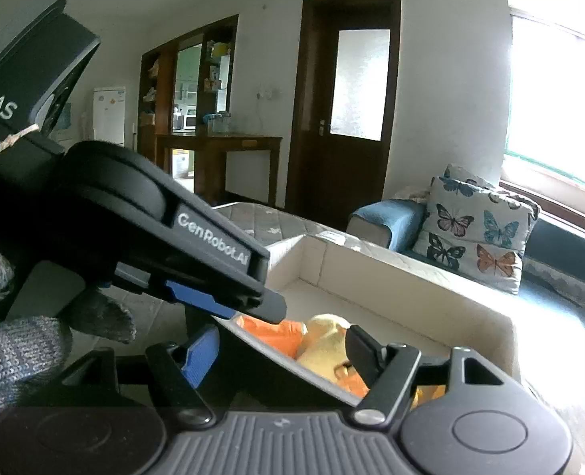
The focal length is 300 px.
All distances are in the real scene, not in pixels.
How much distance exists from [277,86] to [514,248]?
2092 millimetres

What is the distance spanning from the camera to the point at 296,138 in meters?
2.291

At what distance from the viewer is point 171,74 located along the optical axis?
130.18 inches

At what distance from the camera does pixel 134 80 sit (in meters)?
3.297

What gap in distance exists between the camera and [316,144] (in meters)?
2.421

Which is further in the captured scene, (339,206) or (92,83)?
(92,83)

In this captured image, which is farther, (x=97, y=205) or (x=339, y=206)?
(x=339, y=206)

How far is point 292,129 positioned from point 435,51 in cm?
127.3

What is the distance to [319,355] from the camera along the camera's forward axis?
8.44 inches

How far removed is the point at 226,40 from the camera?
100.44 inches

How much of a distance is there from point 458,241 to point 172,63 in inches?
153.08

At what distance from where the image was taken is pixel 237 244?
11.2 cm

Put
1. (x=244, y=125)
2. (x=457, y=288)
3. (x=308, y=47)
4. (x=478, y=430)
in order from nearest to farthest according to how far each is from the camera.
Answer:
(x=478, y=430), (x=457, y=288), (x=308, y=47), (x=244, y=125)

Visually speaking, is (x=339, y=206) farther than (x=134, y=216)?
Yes

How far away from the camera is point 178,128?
3782 mm

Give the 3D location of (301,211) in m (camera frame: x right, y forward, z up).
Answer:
(0.080, 2.599, 0.226)

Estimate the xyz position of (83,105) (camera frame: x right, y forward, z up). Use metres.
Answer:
(-2.667, 2.857, 1.773)

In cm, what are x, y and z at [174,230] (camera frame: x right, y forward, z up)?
(-3.7, 8.8, 0.3)

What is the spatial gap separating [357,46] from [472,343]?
2.452 metres

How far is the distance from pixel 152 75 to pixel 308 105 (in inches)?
102.35

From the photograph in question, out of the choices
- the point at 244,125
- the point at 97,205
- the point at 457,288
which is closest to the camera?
the point at 97,205

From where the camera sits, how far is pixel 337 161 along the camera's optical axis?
233.0 centimetres

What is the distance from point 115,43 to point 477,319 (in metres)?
4.516
